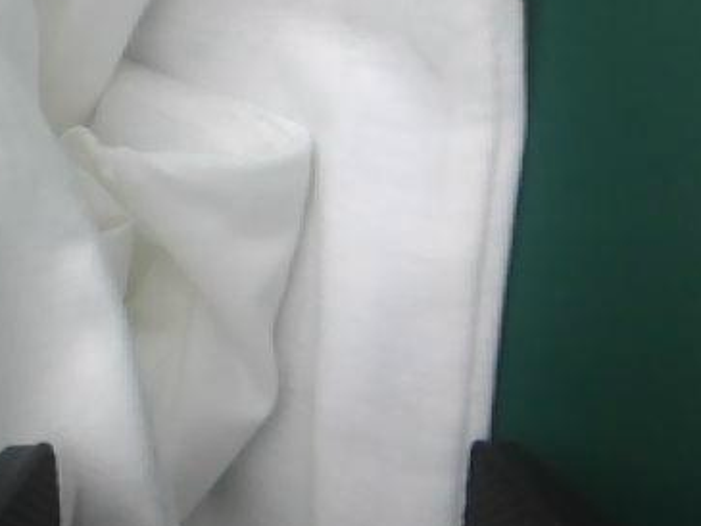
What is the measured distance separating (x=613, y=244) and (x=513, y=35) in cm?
2.9

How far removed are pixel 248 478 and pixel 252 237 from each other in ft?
0.13

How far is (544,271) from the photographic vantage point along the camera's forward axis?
12.5 cm

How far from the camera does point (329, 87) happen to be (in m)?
0.14

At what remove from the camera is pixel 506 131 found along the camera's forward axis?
0.412 ft

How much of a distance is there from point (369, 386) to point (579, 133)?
43mm

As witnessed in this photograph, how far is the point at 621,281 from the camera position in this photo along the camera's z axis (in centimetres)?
11.8

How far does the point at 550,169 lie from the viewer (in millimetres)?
124

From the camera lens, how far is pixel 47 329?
0.13 metres

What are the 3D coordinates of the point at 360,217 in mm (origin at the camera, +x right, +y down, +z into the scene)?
(1, -6, 134)

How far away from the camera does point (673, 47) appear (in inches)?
4.51

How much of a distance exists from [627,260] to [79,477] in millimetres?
75

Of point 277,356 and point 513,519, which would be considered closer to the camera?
point 513,519

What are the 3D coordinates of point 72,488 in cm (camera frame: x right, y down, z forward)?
(-3.8, 3.1, 12.5)

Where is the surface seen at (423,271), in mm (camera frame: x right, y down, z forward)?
(10, 1, 129)

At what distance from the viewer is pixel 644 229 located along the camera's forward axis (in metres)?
0.12

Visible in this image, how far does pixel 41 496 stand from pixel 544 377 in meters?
0.06

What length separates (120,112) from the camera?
150mm
